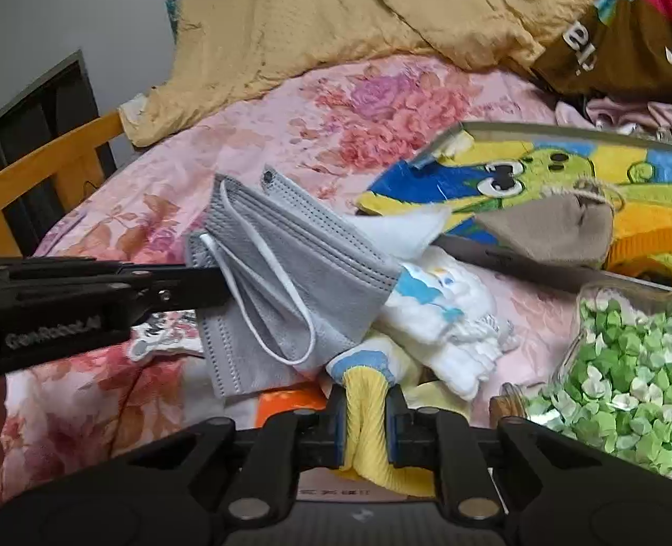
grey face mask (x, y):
(285, 271)
